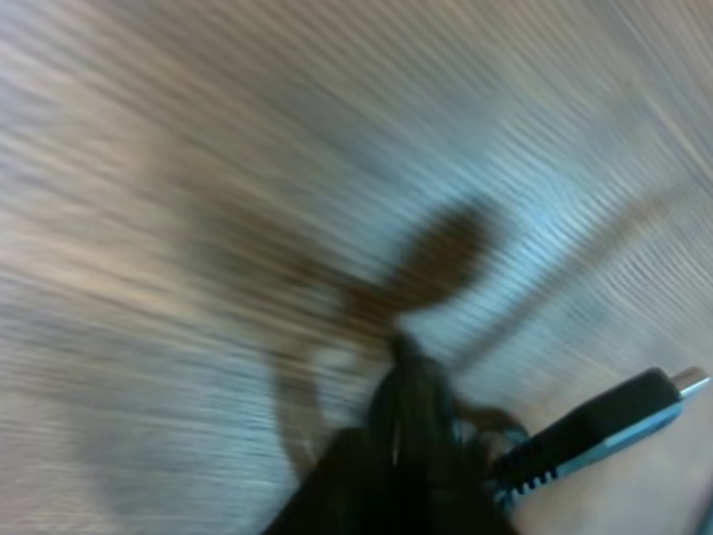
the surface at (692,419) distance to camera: 23.8 cm
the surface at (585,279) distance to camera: 14.9 cm
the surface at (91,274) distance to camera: 9.6 cm
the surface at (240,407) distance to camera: 12.5 cm
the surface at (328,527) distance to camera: 6.1 cm
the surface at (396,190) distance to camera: 11.0 cm
